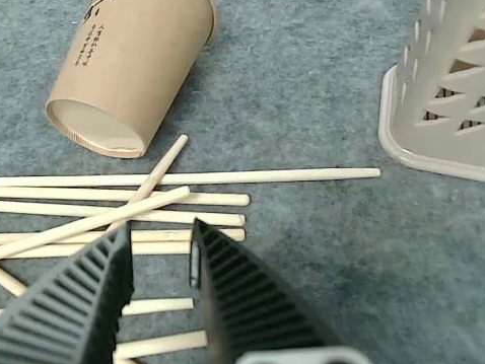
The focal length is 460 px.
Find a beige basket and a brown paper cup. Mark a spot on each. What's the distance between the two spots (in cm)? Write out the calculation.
Beige basket: at (443, 94), depth ≈ 17.7 cm
Brown paper cup: at (146, 24), depth ≈ 20.7 cm
Difference across the image ≈ 12.2 cm
Depth difference = 20.7 - 17.7 = 3.0 cm
Distance = √(difference across the image² + depth difference²) = √(12.2² + 3.0²) = 12.6 cm
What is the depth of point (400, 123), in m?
0.20
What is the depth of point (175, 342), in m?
0.18
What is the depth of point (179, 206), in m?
0.21
